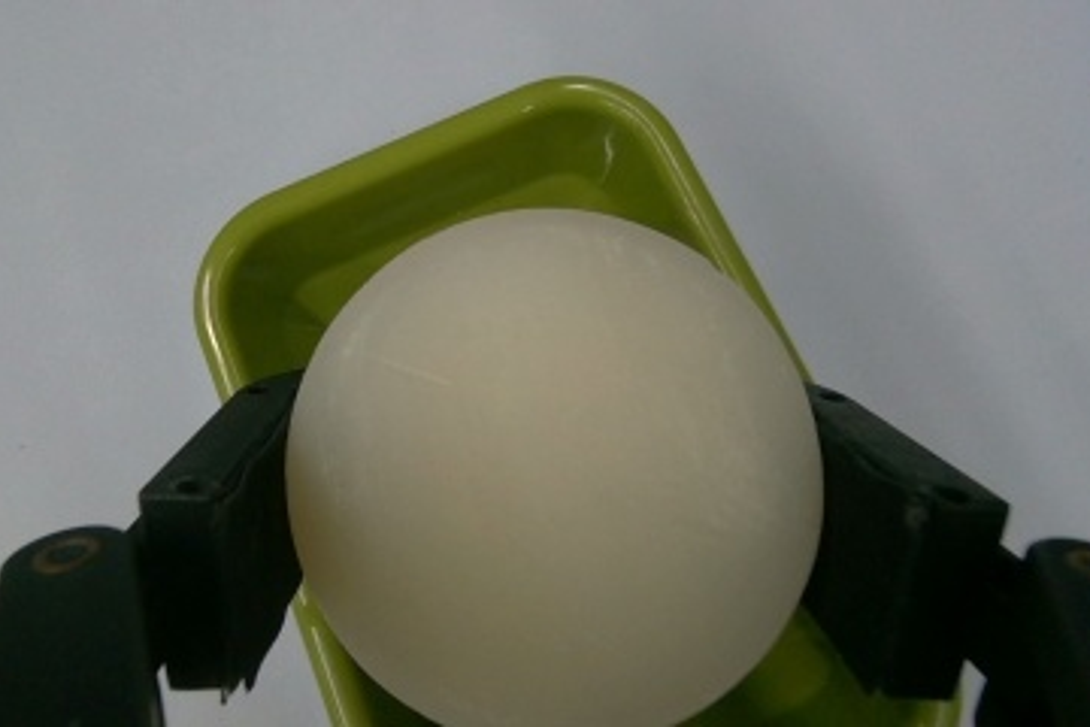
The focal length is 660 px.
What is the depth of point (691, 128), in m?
0.155
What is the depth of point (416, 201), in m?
0.129
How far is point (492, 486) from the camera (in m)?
0.070
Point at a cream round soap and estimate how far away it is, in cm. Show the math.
Pixel: (555, 461)
Opposite edges: (289, 468), (819, 468)
Apparent size = 819 - 289 = 530 px
Physical size ≈ 6.1 cm
Distance = focal length · physical size / apparent size = 660 · 6.1 / 530 = 7.6 cm
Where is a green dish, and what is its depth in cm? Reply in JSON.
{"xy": [564, 143], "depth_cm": 12.8}
